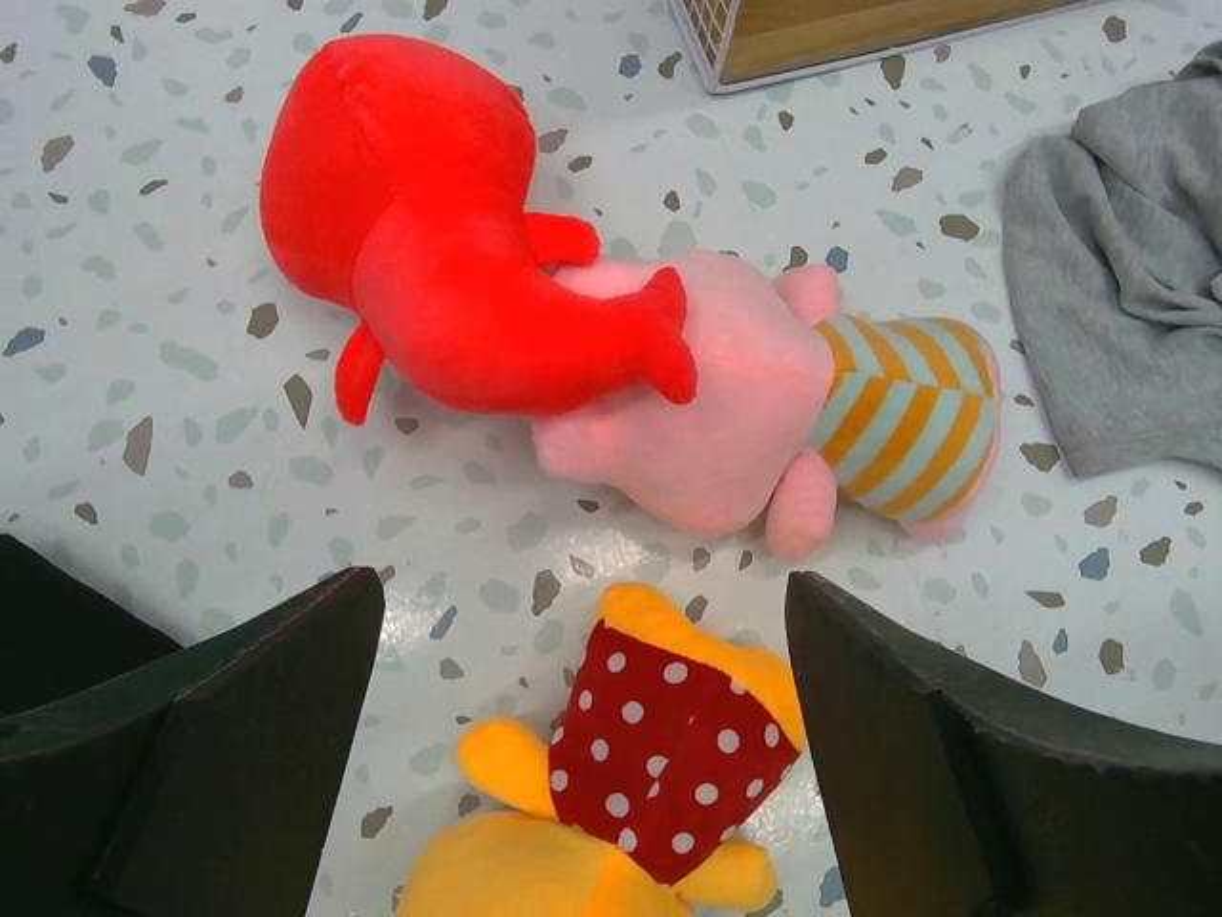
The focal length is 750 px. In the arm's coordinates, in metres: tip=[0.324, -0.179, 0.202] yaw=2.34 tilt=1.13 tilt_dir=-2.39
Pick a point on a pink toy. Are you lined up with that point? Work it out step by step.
Pink toy: pixel (821, 402)
Where the gripper would land if it went straight down: (586, 635)
Error right in the picture ≈ 0.089 m
Error up in the picture ≈ 0.085 m
Picture right, in the arm's axes = (cos(yaw), sin(yaw)) = (cos(2.34), sin(2.34)) = (-0.696, 0.718)
Picture up, in the arm's axes = (-sin(yaw), cos(yaw)) = (-0.718, -0.696)
Move = error right × picture right + error up × picture up = 0.089 × (-0.696, 0.718) + 0.085 × (-0.718, -0.696) = (-0.123, 0.005) m
New position = tip + move = (0.324, -0.179) + (-0.123, 0.005) = (0.201, -0.174) m
Distance to move = √((-0.123)² + 0.005²) = 0.123 m
Lined up (within 0.02 m)? 0.123 ≥ 0.02, so no
